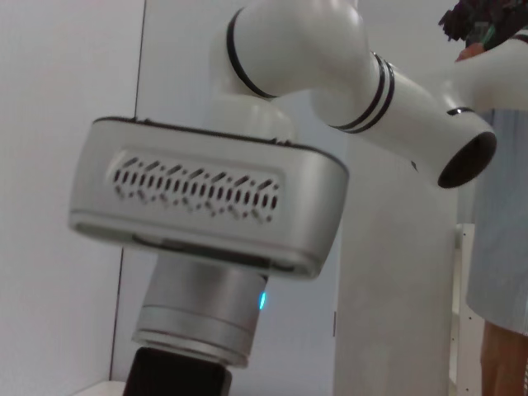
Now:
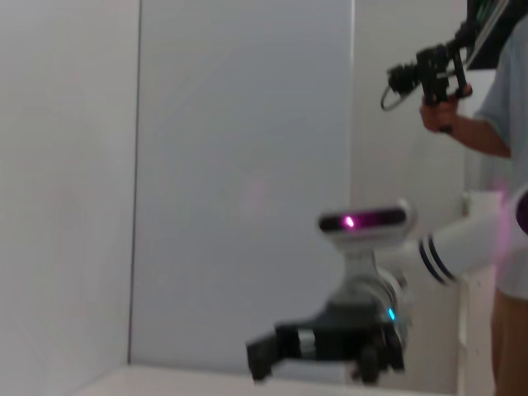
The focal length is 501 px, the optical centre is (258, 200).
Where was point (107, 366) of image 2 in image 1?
[87, 380]
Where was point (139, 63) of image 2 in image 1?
[141, 75]
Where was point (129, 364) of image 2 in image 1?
[110, 379]
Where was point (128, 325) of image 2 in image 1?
[111, 339]
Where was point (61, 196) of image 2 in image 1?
[52, 200]
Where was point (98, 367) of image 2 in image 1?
[78, 380]
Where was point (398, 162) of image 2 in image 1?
[393, 193]
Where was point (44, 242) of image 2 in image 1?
[31, 245]
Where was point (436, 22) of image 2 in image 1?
[433, 58]
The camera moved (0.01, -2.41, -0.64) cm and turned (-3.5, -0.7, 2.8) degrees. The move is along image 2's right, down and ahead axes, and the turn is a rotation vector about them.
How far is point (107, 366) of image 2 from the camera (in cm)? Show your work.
Match in image 1: (87, 380)
Lens distortion: small
With the camera's turn undone = (87, 380) rotated by (3.5, 0.7, -2.8) degrees = (105, 353)
Disparity in y = 353 − 366 = -13 px
Pixels from centre = 353 − 200 = 153 px
Depth = (focal length × move down − pixels from centre × move ahead) / disparity = (501 × (-2.41) − 153 × (-0.64)) / (-13) = (-1207.41 − (-97.92)) / (-13) = -1109.49 / (-13) = 85.3 cm
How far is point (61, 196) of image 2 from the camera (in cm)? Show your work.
Match in image 1: (52, 200)
Lens distortion: small
With the camera's turn undone = (52, 200) rotated by (3.5, 0.7, -2.8) degrees = (58, 179)
Disparity in y = 179 − 196 = -17 px
Pixels from centre = 179 − 200 = -21 px
Depth = (focal length × move down − pixels from centre × move ahead) / disparity = (501 × (-2.41) − (-21) × (-0.64)) / (-17) = (-1207.41 − 13.44) / (-17) = -1220.85 / (-17) = 71.8 cm
